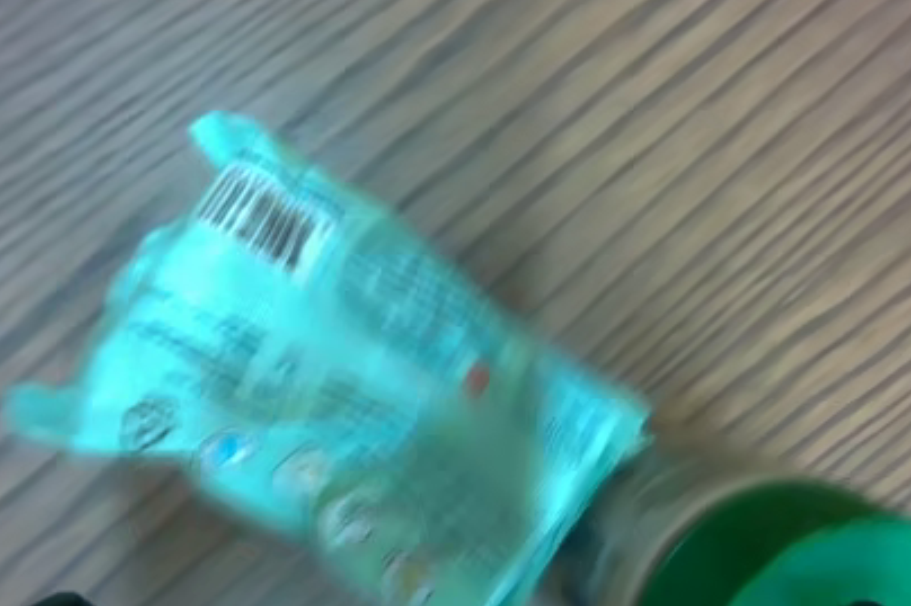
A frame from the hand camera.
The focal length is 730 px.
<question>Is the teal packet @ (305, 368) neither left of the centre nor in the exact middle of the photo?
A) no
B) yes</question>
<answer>A</answer>
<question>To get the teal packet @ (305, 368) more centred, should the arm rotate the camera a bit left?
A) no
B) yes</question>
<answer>B</answer>
